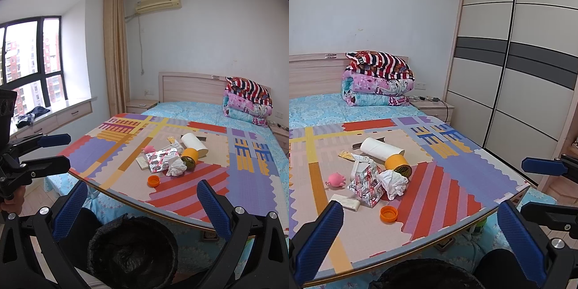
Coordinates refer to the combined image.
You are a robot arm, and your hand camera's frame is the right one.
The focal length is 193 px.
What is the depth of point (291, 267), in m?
0.054
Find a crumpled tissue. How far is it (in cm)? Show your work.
Pixel: (394, 184)
Opposite edges: (387, 170), (401, 195)
Size in pixels = √((401 − 387)² + (195 − 170)²) = 29 px
Real size ≈ 5.5 cm
Distance from the camera = focal length × real size ÷ size in pixels = 193 × 5.5 ÷ 29 = 36.6 cm
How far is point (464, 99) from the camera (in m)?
2.356
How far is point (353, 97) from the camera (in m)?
1.628
